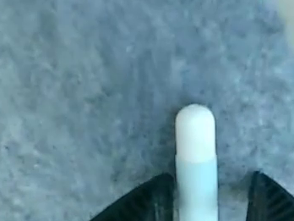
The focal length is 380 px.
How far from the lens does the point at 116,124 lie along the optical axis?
0.402 feet

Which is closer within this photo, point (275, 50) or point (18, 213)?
point (275, 50)

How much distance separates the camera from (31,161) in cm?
13.1

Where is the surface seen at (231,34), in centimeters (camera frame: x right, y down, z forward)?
(2.4, -2.2, 10.8)

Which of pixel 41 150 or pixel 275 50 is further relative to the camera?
pixel 41 150

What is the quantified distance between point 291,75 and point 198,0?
3.5 centimetres

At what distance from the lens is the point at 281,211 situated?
0.327ft

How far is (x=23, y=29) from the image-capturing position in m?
0.116

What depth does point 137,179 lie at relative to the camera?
128 millimetres

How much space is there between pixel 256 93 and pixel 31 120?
0.232 feet

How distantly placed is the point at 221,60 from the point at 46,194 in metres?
0.074

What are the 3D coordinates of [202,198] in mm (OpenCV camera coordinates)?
(17, 28, 119)

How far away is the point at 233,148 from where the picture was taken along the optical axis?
119mm

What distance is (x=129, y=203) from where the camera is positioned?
4.31 inches

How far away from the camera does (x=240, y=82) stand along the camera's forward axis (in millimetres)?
112

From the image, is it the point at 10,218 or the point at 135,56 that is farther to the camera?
the point at 10,218

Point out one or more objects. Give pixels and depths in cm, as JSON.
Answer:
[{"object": "white-capped stick", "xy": [196, 156], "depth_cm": 11.6}]
